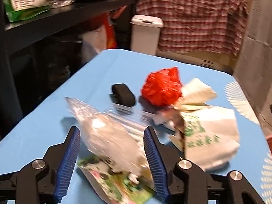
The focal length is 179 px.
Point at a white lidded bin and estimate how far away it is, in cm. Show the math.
Pixel: (146, 33)
Edge pixels: (131, 31), (159, 37)
Size in the image = √((159 - 131)² + (37 - 31)²) = 29 px
Physical size ≈ 17.4 cm
Distance = focal length × physical size / size in the image = 179 × 17.4 / 29 = 107.4 cm
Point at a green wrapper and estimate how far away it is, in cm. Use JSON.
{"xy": [121, 189], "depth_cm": 18.2}
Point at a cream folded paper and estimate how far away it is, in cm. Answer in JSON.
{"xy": [197, 89], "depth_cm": 28.3}
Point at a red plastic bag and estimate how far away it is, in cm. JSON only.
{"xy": [160, 86], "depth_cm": 28.0}
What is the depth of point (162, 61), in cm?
55.1
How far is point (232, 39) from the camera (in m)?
1.046
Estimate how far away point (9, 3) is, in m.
0.253
